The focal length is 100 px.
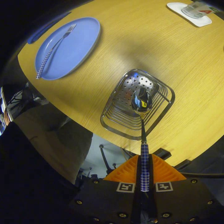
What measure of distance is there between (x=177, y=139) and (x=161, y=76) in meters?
0.219

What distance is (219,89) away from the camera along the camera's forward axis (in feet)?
0.510

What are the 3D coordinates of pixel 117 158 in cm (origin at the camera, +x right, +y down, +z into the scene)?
(3.2, 71.1, 126.4)

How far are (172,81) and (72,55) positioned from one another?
0.248 metres

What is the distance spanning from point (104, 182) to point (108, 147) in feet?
3.982

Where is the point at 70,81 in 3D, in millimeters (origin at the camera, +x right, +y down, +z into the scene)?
(-112, -87, 234)

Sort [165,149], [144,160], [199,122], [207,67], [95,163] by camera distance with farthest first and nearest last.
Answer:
[95,163] > [165,149] > [199,122] > [207,67] > [144,160]

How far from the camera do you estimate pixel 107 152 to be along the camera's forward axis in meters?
1.240

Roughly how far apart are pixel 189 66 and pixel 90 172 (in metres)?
2.009

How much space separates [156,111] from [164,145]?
0.463ft

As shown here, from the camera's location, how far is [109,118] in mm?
258

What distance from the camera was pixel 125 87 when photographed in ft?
0.714

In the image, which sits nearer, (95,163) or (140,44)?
(140,44)

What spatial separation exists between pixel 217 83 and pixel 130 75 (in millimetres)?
239

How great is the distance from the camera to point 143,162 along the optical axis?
10.8 cm

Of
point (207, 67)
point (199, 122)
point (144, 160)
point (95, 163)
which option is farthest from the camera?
point (95, 163)

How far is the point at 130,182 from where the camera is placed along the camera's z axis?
7.0 centimetres

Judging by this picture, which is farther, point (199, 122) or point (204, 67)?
point (199, 122)

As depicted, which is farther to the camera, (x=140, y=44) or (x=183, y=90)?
(x=183, y=90)

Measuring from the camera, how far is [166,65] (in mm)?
176

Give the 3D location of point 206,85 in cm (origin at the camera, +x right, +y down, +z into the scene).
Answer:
(22.7, -8.4, 16.7)

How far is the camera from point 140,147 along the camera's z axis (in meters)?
0.288

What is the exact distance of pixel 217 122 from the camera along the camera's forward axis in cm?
19.7
